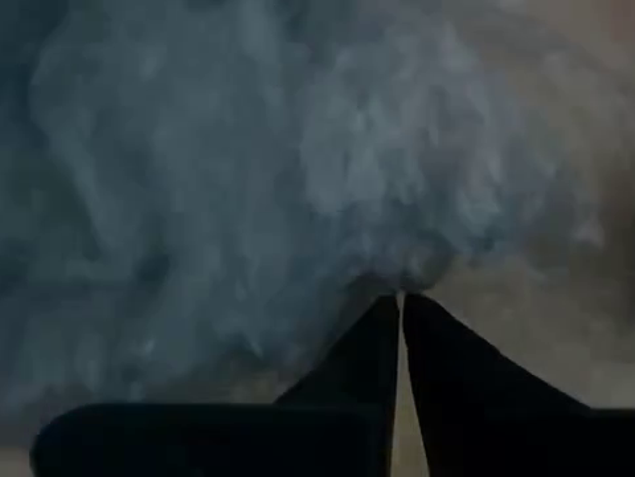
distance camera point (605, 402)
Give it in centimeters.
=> 12.8 centimeters
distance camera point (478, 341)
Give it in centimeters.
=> 7.4 centimeters
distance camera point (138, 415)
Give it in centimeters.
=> 3.4 centimeters
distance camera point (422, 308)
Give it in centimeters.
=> 9.2 centimeters
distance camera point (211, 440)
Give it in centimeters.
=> 3.5 centimeters
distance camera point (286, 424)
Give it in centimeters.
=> 3.3 centimeters
